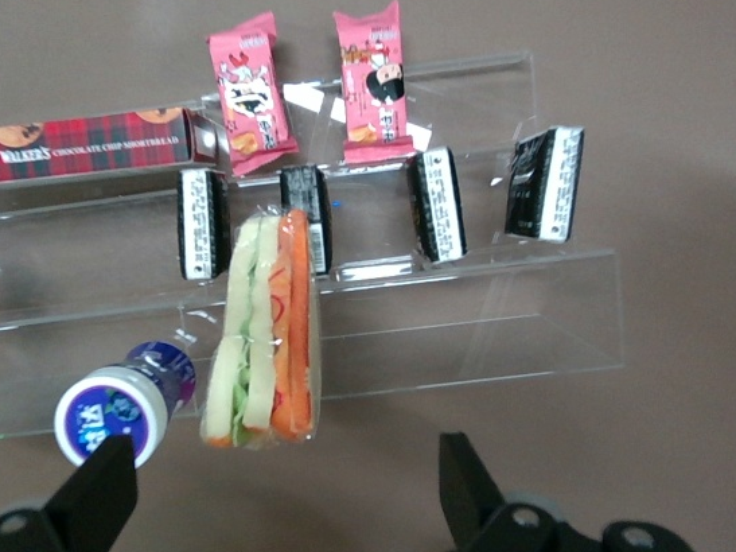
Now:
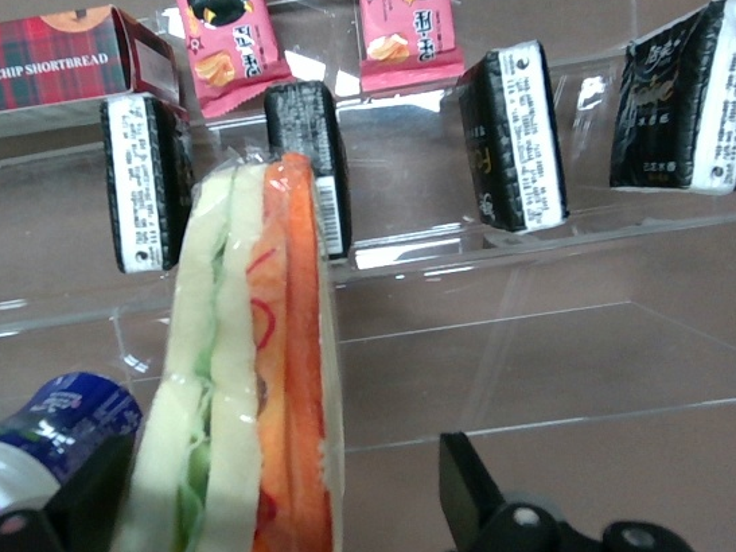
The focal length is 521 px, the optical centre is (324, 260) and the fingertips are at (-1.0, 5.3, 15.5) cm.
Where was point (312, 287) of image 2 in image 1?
[305, 290]
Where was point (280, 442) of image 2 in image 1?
[285, 368]
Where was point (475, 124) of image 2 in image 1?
[411, 193]
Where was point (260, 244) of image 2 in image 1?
[276, 265]
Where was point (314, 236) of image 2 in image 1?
[307, 261]
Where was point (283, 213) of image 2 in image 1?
[289, 247]
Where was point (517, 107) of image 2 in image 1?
[434, 186]
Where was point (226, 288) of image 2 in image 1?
[257, 289]
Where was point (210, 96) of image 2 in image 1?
[240, 160]
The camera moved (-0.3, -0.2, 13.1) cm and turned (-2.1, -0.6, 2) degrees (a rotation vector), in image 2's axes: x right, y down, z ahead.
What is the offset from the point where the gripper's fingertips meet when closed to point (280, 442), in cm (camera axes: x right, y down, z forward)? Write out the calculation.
Match in image 1: (285, 368)
Lens distortion: small
With the camera's turn undone = (285, 368) rotated by (2.1, 0.6, -2) degrees = (294, 349)
Parallax in y = 349 - 442 = -93 px
Pixels from centre = 349 - 260 = 89 px
Depth = (focal length · move down - pixels from centre · move ahead) / parallax = (521 · (-0.2) - 89 · 13.1) / (-93) = (-104.2 - 1165.9) / (-93) = -1270.1 / (-93) = 13.7 cm
Right of the camera = (x - centre x) · depth / focal length = (280 - 324) · 13.7 / 521 = -1.2 cm
Down from the camera = (y - centre y) · depth / focal length = (442 - 260) · 13.7 / 521 = 4.8 cm
From the fingertips = (right, down, depth) - fingertips = (-1.2, 4.8, 13.7) - (-1.0, 5.3, 15.5) = (-0.2, -0.5, -1.8) cm
Between the fingers? yes
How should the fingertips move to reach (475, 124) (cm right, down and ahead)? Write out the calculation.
Match in image 1: (411, 193)
Lens distortion: small
With the camera's turn undone = (411, 193) rotated by (2.1, 0.6, -2) degrees = (414, 170)
Parallax in x = 414 - 475 = -61 px
Pixels from centre = 414 - 324 = 90 px
Depth = (focal length · move right - pixels from centre · move ahead) / parallax = (521 · (-0.3) - 90 · 13.1) / (-61) = (-156.3 - 1179) / (-61) = -1335.3 / (-61) = 21.9 cm
Right of the camera = (x - centre x) · depth / focal length = (475 - 324) · 21.9 / 521 = 6.3 cm
Down from the camera = (y - centre y) · depth / focal length = (124 - 260) · 21.9 / 521 = -5.7 cm
From the fingertips = (right, down, depth) - fingertips = (6.3, -5.7, 21.9) - (-1.0, 5.3, 15.5) = (7.3, -11.0, 6.4) cm
Between the fingers? no
